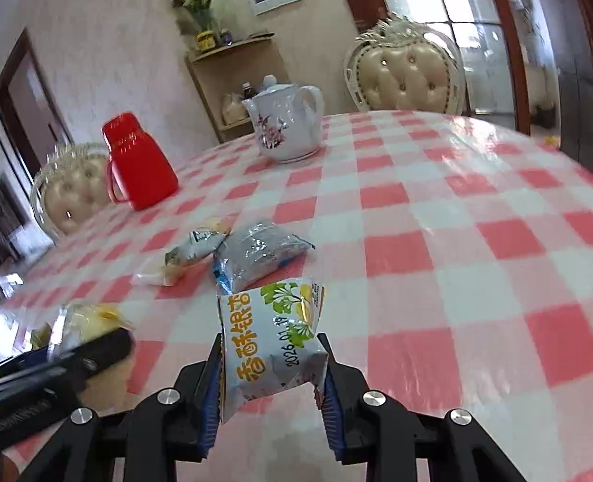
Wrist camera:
point (285, 240) z distance from camera: 26 cm
point (285, 240) distance from point (183, 148): 123 cm
point-to-point distance point (431, 300)–point (168, 280): 26 cm
point (168, 280) or point (97, 322) farther away: point (168, 280)
